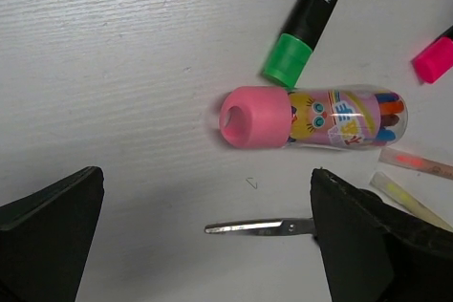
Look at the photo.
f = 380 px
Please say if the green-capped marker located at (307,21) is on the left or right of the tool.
right

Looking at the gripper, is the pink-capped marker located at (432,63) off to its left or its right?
right

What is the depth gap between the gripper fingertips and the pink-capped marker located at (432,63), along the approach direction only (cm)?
15.8 centimeters

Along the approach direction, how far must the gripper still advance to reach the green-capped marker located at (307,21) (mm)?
147 millimeters

